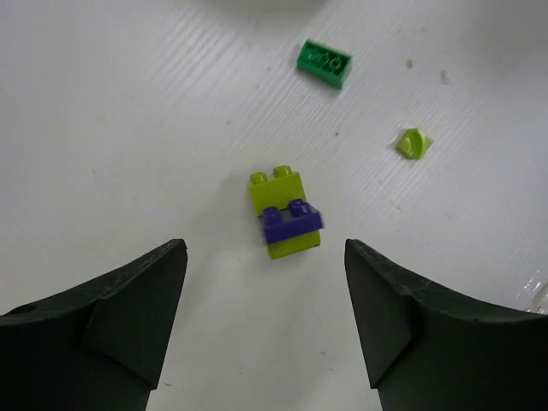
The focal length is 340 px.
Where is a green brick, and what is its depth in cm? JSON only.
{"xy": [328, 63], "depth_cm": 21.1}
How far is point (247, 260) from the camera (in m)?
0.24
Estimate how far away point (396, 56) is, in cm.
22.8
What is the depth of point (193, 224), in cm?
22.8
